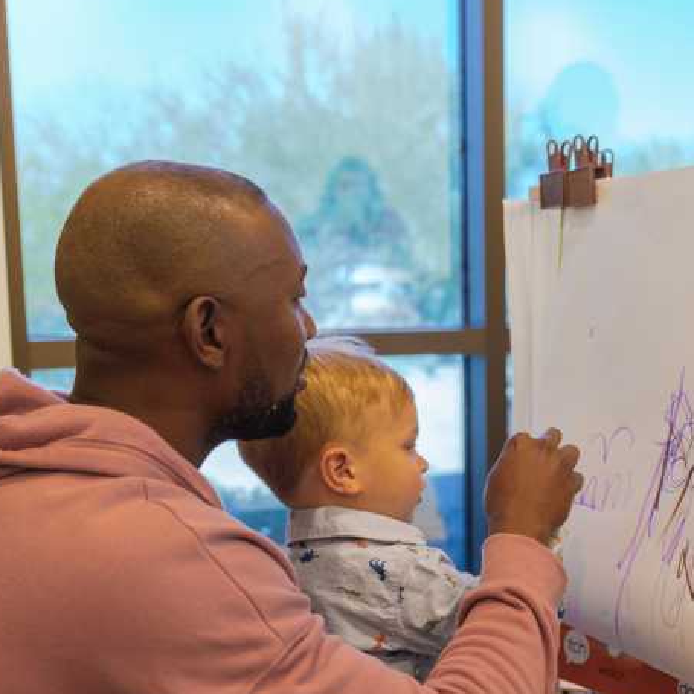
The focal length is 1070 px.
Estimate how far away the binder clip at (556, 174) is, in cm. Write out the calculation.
Endpoints: (555, 140), (552, 208)
Real span ≈ 8.2 cm
Span in pixels = √((555 - 552)² + (208 - 140)²) = 68 px
Depth = focal length · real span / span in pixels = 1070 · 8.2 / 68 = 129.0 cm
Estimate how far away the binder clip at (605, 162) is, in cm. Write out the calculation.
Endpoints: (604, 149), (603, 179)
Real span ≈ 3.4 cm
Span in pixels = √((604 - 603)² + (179 - 149)²) = 30 px
Depth = focal length · real span / span in pixels = 1070 · 3.4 / 30 = 121.3 cm
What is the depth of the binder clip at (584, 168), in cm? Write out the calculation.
Endpoints: (584, 137), (579, 208)
Real span ≈ 8.2 cm
Span in pixels = √((584 - 579)² + (208 - 137)²) = 71 px
Depth = focal length · real span / span in pixels = 1070 · 8.2 / 71 = 123.6 cm
